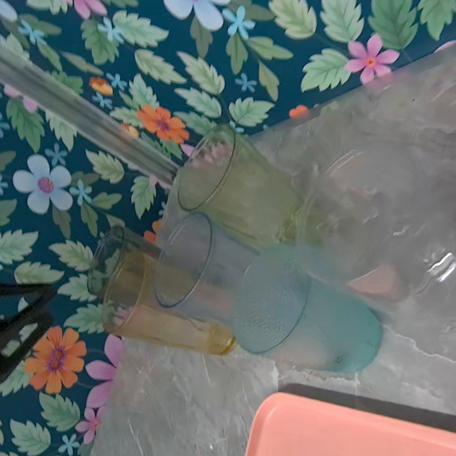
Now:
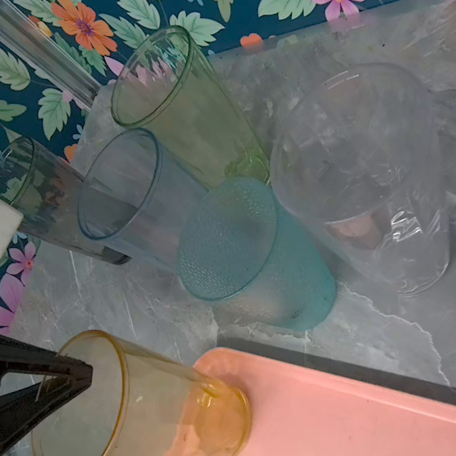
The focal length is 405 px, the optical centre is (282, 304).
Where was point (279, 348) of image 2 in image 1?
[332, 391]
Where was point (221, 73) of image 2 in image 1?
[271, 147]
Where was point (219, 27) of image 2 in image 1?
[270, 105]
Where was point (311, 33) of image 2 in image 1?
[349, 97]
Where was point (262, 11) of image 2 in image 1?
[305, 86]
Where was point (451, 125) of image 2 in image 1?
out of view
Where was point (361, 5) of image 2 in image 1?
[392, 66]
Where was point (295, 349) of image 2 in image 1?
[347, 392]
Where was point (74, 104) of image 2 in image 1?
[158, 186]
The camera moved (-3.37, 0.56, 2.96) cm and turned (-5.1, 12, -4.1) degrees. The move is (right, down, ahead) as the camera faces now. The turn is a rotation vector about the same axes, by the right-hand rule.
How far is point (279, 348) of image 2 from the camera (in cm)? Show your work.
In image 1: (332, 391)
Lens distortion: small, but non-square pixels can throw off triangulation
Estimated depth ≈ 34.6 cm
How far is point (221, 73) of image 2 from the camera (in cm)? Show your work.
In image 1: (271, 147)
Lens distortion: small, but non-square pixels can throw off triangulation
Estimated depth ≈ 50.2 cm
